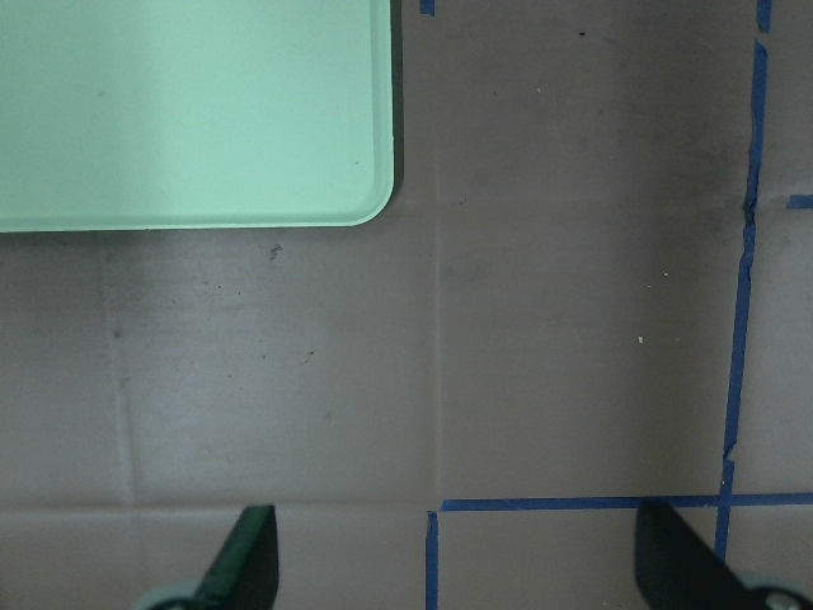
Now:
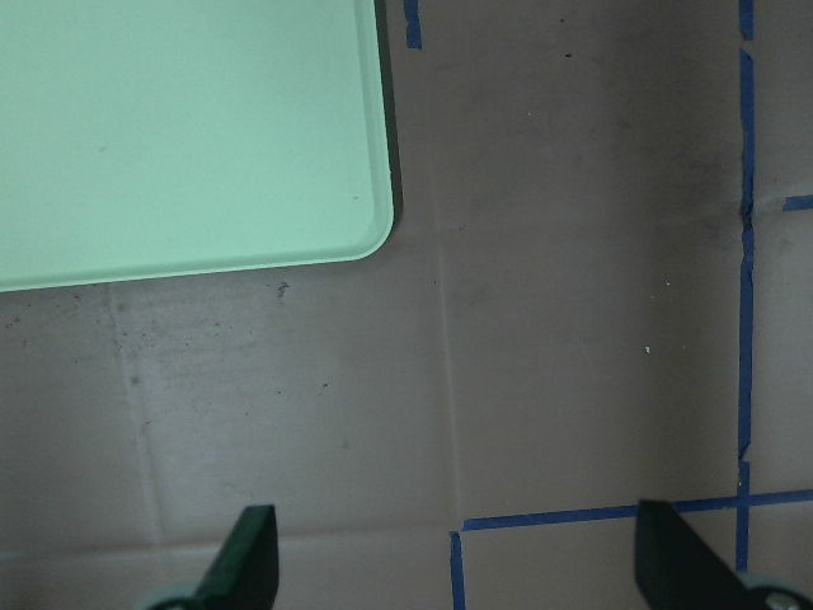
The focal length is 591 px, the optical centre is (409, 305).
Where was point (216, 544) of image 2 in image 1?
[189, 509]
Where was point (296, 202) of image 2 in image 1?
[295, 163]
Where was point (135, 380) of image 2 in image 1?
[117, 334]
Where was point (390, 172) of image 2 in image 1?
[393, 139]
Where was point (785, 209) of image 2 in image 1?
[789, 206]
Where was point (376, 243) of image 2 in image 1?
[373, 211]
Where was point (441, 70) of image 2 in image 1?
[452, 38]
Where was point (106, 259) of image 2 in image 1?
[96, 207]
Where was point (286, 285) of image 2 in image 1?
[279, 247]
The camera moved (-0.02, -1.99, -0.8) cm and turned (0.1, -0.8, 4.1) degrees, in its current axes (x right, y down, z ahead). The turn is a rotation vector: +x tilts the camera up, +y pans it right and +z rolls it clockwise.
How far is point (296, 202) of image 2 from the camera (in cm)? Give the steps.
Match in image 1: (295, 163)
Lens distortion: small
Corrected for the turn = (295, 163) rotated by (-0.1, 0.8, -4.1) degrees = (294, 173)
Disparity in y = 173 - 202 = -29 px
Pixels from centre = 173 - 305 = -132 px
Depth = (focal length * move down - pixels from centre * move ahead) / disparity = (591 * (-1.99) - (-132) * (-0.8)) / (-29) = (-1176.09 - 105.6) / (-29) = -1281.69 / (-29) = 44.2 cm
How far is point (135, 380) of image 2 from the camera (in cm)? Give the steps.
Match in image 1: (117, 334)
Lens distortion: small
Corrected for the turn = (117, 334) rotated by (-0.1, 0.8, -4.1) degrees = (130, 355)
Disparity in y = 355 - 380 = -25 px
Pixels from centre = 355 - 305 = 50 px
Depth = (focal length * move down - pixels from centre * move ahead) / disparity = (591 * (-1.99) - 50 * (-0.8)) / (-25) = (-1176.09 - (-40)) / (-25) = -1136.09 / (-25) = 45.4 cm
